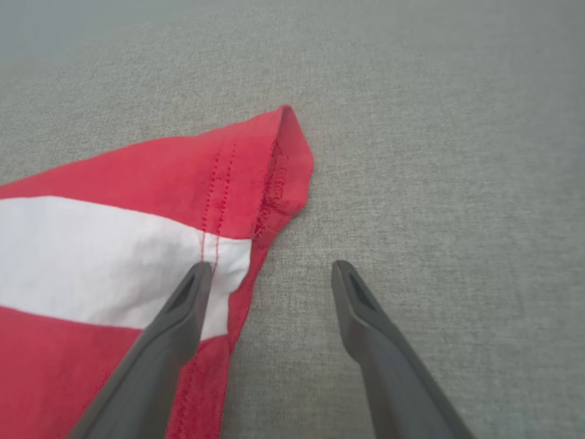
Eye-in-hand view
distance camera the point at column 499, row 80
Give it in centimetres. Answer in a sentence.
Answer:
The point at column 499, row 80 lies at roughly 14.8 cm from the camera.
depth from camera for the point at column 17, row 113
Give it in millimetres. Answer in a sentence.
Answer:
The distance from the camera to the point at column 17, row 113 is 205 mm.
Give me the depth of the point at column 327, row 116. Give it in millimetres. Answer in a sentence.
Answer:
From where the picture was taken, the point at column 327, row 116 is about 153 mm away.
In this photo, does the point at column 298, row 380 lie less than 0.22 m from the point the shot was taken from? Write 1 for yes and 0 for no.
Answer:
1
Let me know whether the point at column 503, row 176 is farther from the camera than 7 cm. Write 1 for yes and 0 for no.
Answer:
1
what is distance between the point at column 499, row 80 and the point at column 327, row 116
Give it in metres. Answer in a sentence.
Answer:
The 3D distance between the point at column 499, row 80 and the point at column 327, row 116 comes to 0.082 m.
